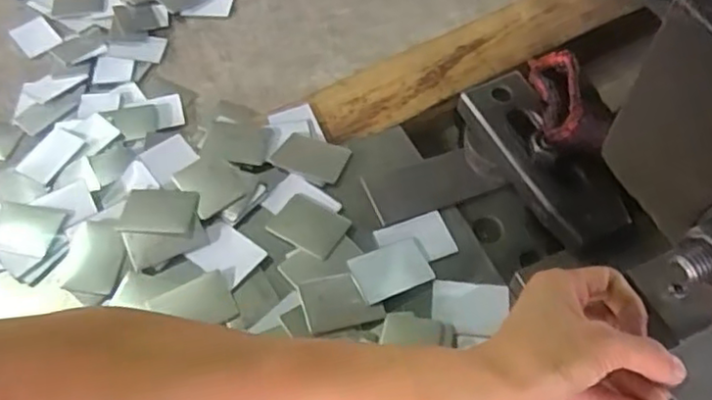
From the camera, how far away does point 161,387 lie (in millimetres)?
257

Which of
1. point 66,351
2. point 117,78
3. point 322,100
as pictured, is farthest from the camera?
point 117,78

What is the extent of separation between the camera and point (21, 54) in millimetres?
614

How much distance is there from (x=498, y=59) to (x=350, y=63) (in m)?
0.138

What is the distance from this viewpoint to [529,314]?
29.8cm

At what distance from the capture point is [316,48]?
60.3 centimetres

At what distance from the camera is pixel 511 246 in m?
0.434

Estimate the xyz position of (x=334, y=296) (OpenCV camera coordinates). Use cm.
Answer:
(-1.3, 5.9, 40.4)

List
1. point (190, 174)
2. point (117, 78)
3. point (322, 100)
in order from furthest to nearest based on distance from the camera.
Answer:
point (117, 78)
point (322, 100)
point (190, 174)

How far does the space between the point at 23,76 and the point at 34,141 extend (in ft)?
0.271

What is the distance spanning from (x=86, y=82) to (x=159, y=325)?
38.3 cm

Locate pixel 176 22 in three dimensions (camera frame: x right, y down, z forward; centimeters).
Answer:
(-17.4, -17.3, 62.5)

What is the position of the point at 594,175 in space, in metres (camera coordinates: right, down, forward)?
(0.151, -0.016, 0.403)

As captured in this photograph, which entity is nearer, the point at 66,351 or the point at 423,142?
the point at 66,351

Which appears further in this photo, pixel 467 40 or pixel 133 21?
pixel 133 21

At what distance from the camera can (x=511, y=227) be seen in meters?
0.442

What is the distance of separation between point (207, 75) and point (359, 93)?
162 millimetres

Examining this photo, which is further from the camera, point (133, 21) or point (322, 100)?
point (133, 21)

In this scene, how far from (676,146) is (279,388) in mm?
173

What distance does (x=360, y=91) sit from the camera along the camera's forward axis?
0.516m

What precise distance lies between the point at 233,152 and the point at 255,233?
0.071 metres

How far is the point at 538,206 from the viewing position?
0.409 metres

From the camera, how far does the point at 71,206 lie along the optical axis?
0.453m
